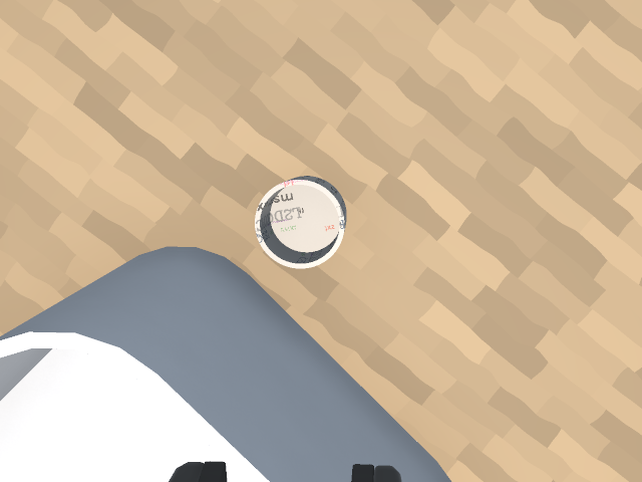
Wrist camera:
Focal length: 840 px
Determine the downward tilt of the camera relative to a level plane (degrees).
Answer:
approx. 79°
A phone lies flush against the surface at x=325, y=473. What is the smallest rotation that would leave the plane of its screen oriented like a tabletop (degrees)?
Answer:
approx. 90°
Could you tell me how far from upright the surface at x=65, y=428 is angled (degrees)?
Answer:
approx. 90°
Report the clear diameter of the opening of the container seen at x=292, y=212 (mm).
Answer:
approx. 34 mm
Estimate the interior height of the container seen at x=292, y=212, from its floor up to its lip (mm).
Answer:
approx. 23 mm
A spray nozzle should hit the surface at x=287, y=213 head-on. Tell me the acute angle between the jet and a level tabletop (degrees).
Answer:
approx. 90°
